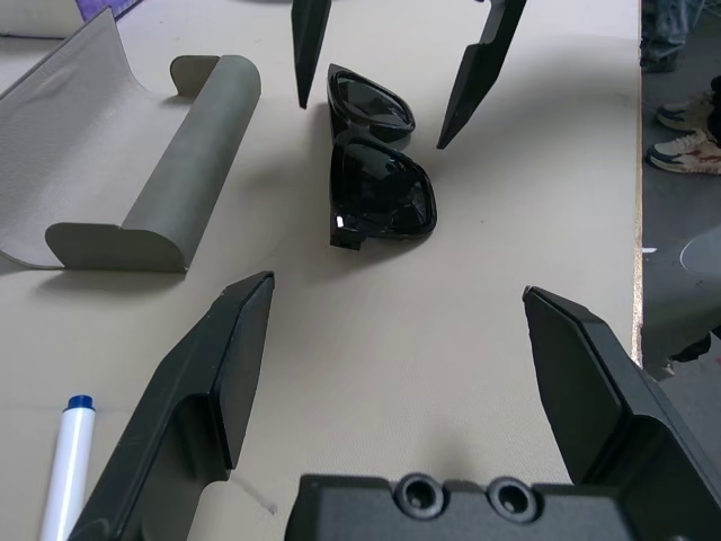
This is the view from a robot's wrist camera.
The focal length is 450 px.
the surface at (629, 435) vs the surface at (254, 417) farther: surface at (254, 417)
estimated depth of the surface at (18, 109) (cm): 19.8
viewer distance to the surface at (314, 125) (cm): 27.3
